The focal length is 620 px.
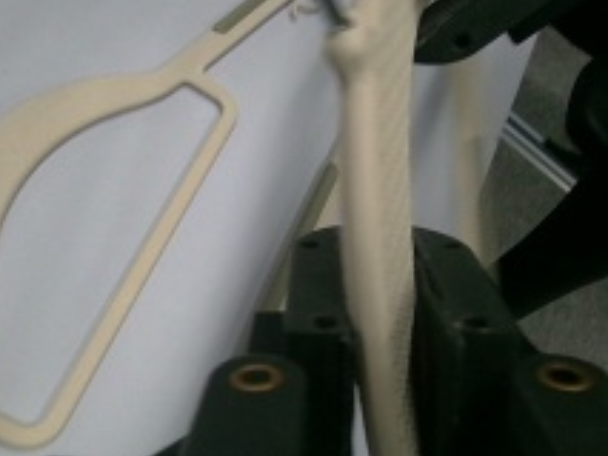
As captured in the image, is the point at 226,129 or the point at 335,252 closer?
the point at 335,252

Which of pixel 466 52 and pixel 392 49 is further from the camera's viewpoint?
pixel 466 52

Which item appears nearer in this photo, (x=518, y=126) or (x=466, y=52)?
(x=466, y=52)

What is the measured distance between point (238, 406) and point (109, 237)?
16.5cm

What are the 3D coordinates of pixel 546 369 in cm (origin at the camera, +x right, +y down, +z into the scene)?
(2.9, 1.7, 7.2)

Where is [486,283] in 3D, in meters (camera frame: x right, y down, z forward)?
(0.026, 0.008, 0.087)

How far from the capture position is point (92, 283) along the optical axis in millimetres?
211

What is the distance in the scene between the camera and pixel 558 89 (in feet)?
4.830

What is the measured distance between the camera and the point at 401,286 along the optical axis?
0.085 meters

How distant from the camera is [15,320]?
19.6cm

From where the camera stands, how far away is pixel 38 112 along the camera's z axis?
223 millimetres

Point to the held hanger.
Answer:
(372, 161)

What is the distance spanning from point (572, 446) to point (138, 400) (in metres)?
0.169

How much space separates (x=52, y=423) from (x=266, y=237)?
10.2 centimetres

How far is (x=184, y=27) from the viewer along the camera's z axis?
26.6cm

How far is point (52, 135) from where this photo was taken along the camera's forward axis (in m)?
0.222

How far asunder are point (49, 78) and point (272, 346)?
0.184 meters

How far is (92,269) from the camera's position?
21.3 centimetres
